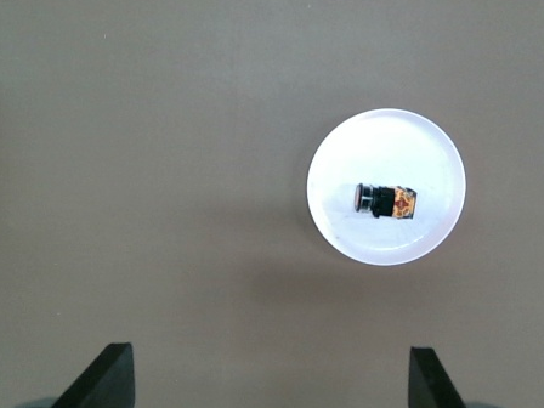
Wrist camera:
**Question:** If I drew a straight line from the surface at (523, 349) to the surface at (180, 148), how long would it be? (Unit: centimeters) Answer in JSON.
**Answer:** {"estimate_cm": 50}

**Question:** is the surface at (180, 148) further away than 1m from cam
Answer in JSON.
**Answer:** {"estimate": false}

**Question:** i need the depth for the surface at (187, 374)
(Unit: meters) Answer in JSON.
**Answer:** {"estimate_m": 0.62}

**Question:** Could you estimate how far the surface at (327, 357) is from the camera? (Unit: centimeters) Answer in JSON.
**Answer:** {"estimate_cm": 60}

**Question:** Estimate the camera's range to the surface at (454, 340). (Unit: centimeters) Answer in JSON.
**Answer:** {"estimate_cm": 59}

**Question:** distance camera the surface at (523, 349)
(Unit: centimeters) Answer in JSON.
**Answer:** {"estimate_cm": 58}

